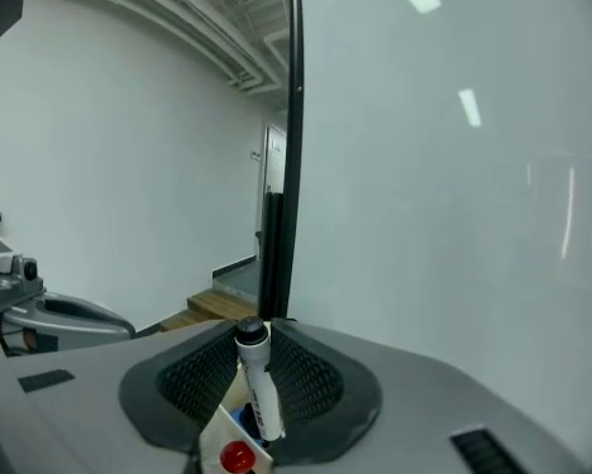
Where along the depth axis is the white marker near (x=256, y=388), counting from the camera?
3.9in

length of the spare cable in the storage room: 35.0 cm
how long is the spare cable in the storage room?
35.0 cm

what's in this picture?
a wide-angle view from a gripper holding a white pen-like object with a dark cap in front of a glossy white board, with a plain wall, wooden steps and ceiling pipes in the background.

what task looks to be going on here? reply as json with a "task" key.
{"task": "holding a marker up to a whiteboard, maybe to write on it"}

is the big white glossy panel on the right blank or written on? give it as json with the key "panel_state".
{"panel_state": "blank"}

